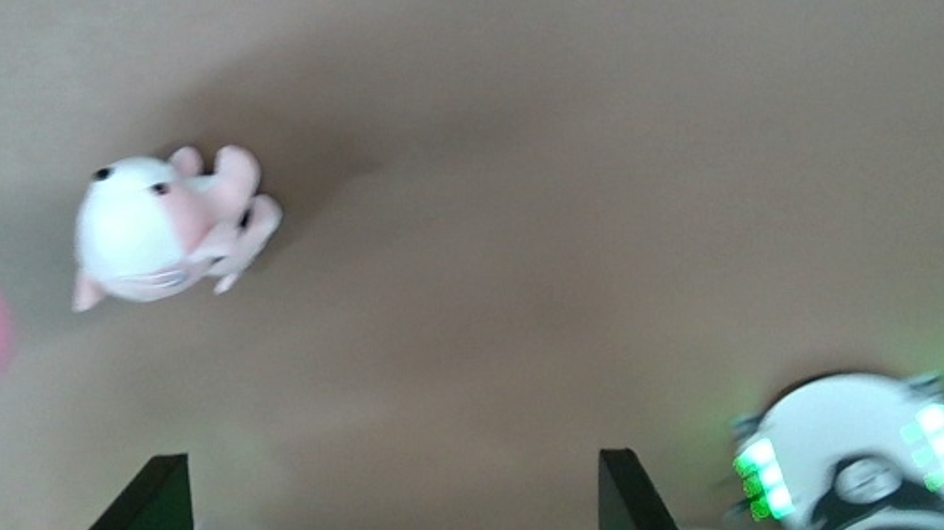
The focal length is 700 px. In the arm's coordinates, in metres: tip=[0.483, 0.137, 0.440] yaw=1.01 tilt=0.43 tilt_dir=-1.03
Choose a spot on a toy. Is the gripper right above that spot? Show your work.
Toy: pixel (160, 226)
Spot straight below the gripper: (533, 26)
Offset right in the image ≈ -0.262 m
Offset up in the image ≈ -0.123 m
Image right, in the arm's axes = (cos(yaw), sin(yaw)) = (cos(1.01), sin(1.01)) = (0.532, 0.847)
Image up, in the arm's axes = (-sin(yaw), cos(yaw)) = (-0.847, 0.532)
Move = offset right × image right + offset up × image up = -0.262 × (0.532, 0.847) + (-0.123) × (-0.847, 0.532) = (-0.035, -0.287) m
Target = tip + move = (0.483, 0.137) + (-0.035, -0.287) = (0.448, -0.150) m
Distance to move = √((-0.035)² + (-0.287)²) = 0.289 m
Lined up (within 0.02 m)? 0.289 ≥ 0.02, so no
